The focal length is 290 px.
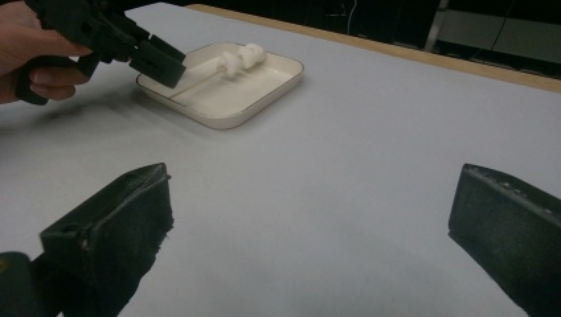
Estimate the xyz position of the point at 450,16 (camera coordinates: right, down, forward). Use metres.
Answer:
(0.865, -0.721, 1.448)

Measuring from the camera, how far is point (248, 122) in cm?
28.2

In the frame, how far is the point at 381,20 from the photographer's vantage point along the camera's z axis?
1.603m

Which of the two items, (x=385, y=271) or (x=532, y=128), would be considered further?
(x=532, y=128)

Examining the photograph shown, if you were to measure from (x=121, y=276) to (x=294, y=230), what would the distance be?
0.137 m

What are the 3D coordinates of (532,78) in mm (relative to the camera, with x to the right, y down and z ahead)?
(332, -105, 376)

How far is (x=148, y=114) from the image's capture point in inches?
11.60

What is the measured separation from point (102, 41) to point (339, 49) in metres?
0.305

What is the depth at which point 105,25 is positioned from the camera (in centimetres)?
23.3

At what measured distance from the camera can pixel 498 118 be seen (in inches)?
11.23

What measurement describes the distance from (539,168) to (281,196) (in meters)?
0.211

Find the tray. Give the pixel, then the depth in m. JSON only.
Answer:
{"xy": [265, 99], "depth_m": 0.284}

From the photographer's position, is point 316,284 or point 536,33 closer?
point 316,284

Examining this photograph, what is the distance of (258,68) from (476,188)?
328mm

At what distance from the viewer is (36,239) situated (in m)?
0.186

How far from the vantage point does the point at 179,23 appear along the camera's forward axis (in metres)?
0.523

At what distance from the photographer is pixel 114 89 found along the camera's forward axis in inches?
13.28

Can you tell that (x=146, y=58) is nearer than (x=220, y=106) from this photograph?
Yes
